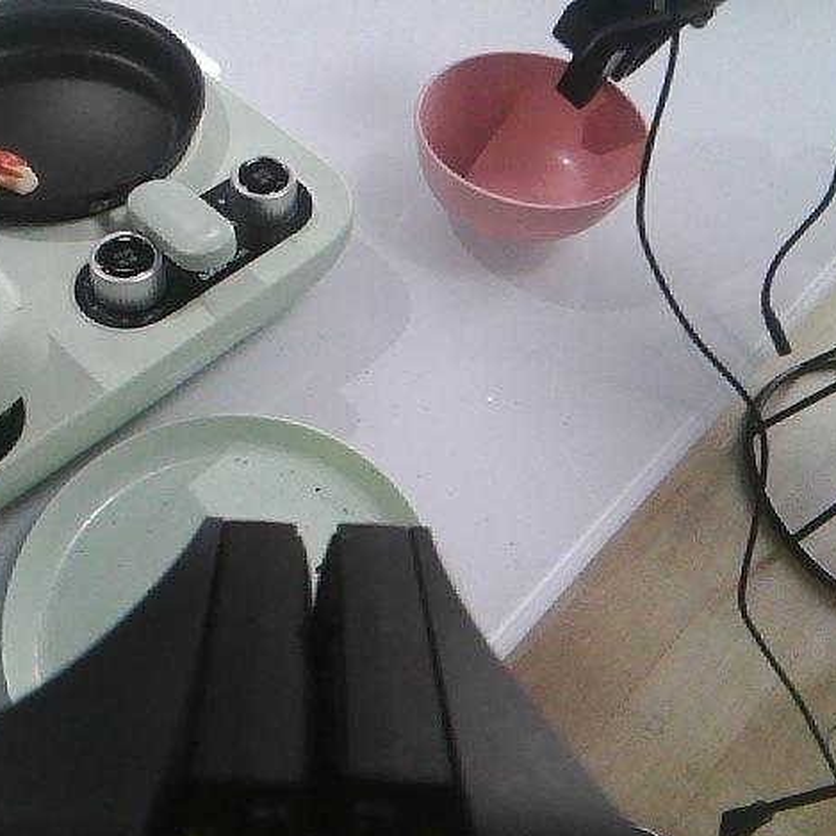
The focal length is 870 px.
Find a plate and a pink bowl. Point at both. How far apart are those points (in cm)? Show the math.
Plate: pixel (122, 521), depth ≈ 40.4 cm
Pink bowl: pixel (521, 164), depth ≈ 55.0 cm
Offset in the image plane ≈ 29.7 cm
Depth offset = 55.0 - 40.4 = 14.6 cm
Total distance = sqrt(offset in the image plane^2 + depth offset^2) = sqrt(29.7^2 + 14.6^2) = 33.1 cm
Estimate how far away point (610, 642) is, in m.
1.19
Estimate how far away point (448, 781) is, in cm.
7.0
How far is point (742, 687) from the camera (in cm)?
116.4
